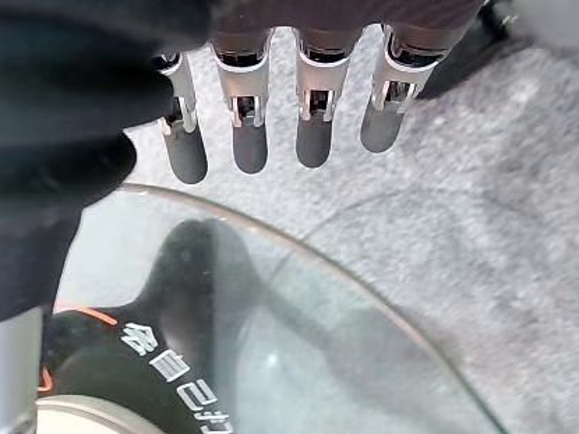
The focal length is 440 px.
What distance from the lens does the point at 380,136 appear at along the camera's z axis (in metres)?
0.165

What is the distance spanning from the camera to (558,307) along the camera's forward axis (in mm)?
632

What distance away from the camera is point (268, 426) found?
0.310m

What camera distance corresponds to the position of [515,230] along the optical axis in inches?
24.28

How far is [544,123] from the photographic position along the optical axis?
0.574 meters

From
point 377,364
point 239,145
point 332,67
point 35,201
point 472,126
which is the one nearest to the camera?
point 35,201

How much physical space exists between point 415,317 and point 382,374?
0.445m

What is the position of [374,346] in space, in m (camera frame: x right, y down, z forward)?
(0.053, 0.081, 0.272)

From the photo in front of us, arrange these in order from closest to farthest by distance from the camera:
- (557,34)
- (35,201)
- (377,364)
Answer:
1. (35,201)
2. (377,364)
3. (557,34)

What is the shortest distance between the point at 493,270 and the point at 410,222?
0.436 feet

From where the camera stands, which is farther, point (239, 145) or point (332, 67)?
point (239, 145)

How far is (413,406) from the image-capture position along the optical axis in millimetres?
278

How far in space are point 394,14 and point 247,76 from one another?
6.3 cm

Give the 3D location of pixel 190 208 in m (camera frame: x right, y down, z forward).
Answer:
(-0.061, -0.005, 0.273)

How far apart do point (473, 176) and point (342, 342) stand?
16.44 inches

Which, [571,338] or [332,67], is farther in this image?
[571,338]

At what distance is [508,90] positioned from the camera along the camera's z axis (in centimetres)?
57.5

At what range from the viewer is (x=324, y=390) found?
0.953ft

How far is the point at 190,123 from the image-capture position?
0.453ft

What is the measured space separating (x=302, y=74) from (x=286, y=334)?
187mm

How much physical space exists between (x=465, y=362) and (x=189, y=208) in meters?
0.591

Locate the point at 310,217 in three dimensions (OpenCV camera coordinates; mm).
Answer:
(32, 2, 692)

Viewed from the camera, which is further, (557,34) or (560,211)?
(560,211)
